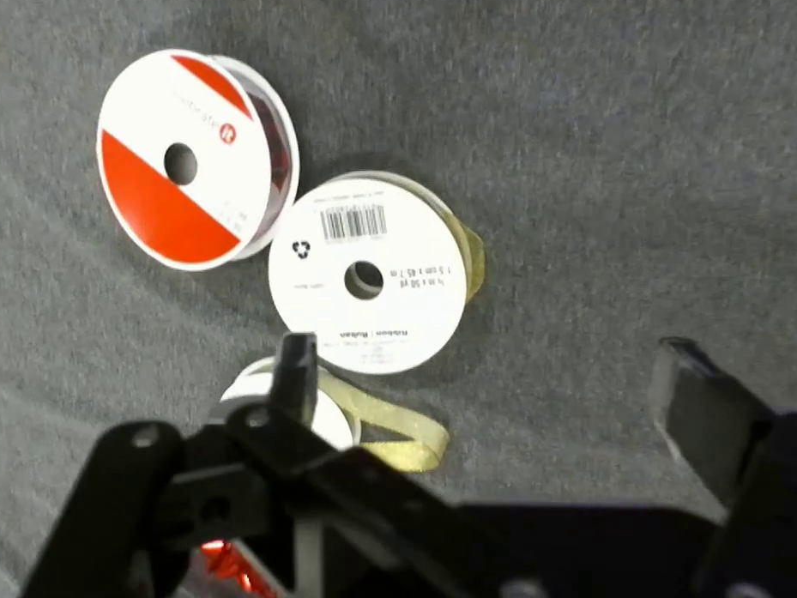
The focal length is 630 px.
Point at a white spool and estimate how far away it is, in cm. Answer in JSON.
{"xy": [198, 213], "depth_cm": 29.8}
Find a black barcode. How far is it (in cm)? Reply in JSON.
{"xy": [347, 221], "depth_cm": 29.7}
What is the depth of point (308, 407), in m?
0.132
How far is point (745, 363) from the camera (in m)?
0.299
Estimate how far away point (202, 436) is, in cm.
11.8
